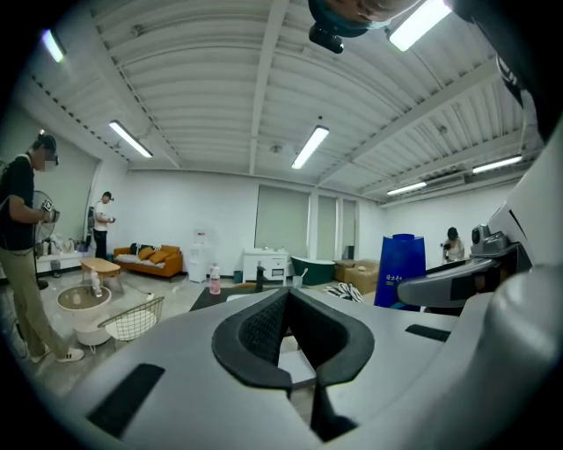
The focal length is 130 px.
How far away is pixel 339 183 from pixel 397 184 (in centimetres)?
157.5

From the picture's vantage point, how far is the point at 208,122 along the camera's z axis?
1615 millimetres

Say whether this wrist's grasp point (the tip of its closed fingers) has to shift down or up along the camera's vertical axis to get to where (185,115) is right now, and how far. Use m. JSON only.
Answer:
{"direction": "up", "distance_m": 1.676}

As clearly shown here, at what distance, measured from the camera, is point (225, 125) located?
5.654ft

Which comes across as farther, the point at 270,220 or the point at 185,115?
the point at 270,220

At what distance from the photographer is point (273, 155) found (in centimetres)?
257.2

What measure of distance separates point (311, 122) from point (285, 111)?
0.424 metres

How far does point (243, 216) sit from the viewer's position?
317.6 cm

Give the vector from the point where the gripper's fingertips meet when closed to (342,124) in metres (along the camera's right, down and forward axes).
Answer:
(0.868, -1.524, 1.490)

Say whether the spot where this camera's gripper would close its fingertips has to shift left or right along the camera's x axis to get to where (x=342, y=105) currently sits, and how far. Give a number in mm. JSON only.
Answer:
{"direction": "right", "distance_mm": 749}

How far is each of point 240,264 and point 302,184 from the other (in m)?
2.706

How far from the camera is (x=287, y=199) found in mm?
3543

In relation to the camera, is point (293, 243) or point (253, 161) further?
point (293, 243)

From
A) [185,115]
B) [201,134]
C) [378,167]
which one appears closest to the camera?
[185,115]

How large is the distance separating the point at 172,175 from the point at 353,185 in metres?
5.041

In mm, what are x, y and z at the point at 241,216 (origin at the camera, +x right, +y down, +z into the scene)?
(-1023, -170, 3165)

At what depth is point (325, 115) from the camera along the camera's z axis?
1490 millimetres

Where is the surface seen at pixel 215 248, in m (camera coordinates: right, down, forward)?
(-1.601, 0.590, 2.938)

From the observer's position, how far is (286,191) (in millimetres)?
3554

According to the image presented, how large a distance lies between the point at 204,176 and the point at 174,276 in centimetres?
252.8

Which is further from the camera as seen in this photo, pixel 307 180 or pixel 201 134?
pixel 307 180

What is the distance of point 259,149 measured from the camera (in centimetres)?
240.6

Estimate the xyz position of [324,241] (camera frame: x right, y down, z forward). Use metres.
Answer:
(1.181, 0.513, 3.730)

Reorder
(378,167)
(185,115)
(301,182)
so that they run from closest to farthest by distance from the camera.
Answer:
(185,115) < (378,167) < (301,182)

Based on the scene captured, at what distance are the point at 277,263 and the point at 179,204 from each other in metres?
2.773

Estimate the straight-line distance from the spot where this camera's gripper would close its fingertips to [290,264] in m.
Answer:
3.419

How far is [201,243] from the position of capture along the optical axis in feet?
8.600
